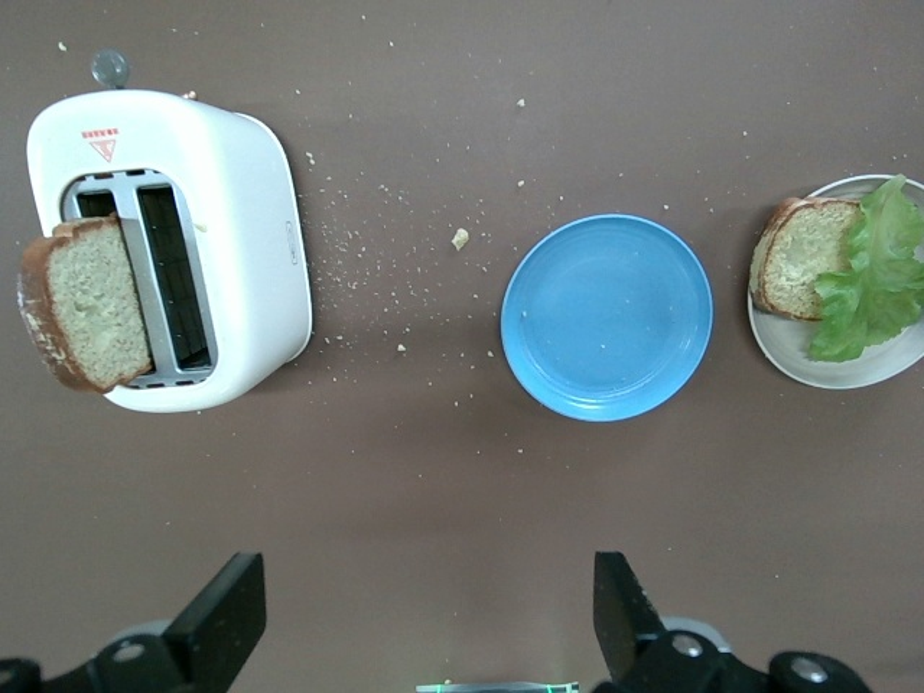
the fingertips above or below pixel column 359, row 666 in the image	above
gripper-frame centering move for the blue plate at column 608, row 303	14.5 centimeters right, 7.6 centimeters up
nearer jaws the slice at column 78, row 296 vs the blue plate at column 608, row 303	the slice
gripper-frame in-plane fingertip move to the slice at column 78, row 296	22.7 centimeters left, 8.1 centimeters up
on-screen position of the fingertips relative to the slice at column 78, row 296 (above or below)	below
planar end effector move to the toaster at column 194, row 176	16.9 centimeters left, 15.9 centimeters up
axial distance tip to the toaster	21.5 centimeters
